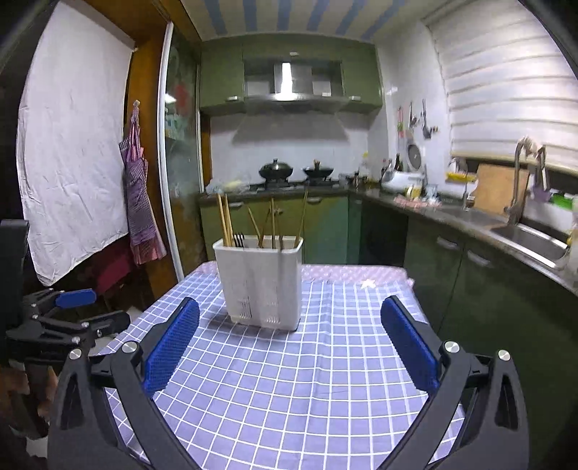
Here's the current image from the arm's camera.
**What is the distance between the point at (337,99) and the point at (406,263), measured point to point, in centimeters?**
approx. 150.4 centimeters

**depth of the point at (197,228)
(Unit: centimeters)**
approx. 177.2 centimeters

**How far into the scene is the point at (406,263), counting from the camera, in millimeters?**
approx. 1045 millimeters

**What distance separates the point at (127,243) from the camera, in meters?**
approx. 1.247 meters

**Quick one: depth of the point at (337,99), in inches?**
approx. 65.3 inches

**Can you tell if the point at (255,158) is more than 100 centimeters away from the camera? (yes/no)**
yes

